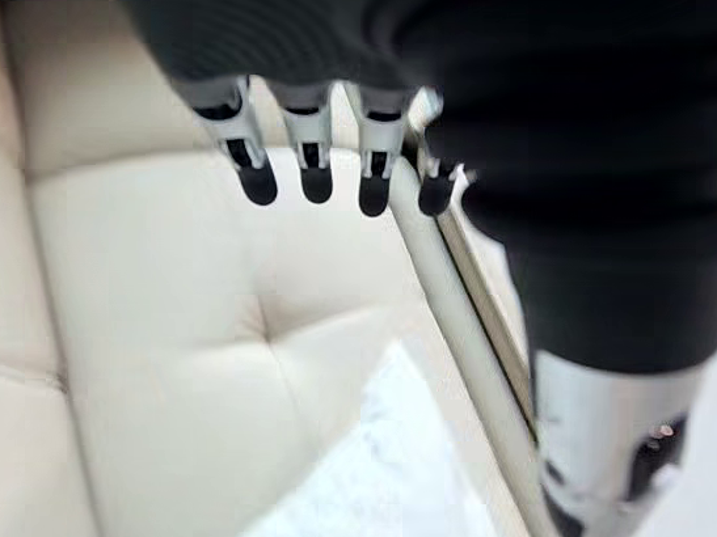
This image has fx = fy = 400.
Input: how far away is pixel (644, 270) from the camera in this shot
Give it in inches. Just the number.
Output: 1.8
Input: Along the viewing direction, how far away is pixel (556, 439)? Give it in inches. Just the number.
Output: 2.7
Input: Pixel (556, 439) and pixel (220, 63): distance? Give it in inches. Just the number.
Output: 3.5
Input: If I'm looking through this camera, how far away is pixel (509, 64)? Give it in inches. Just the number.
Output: 1.8
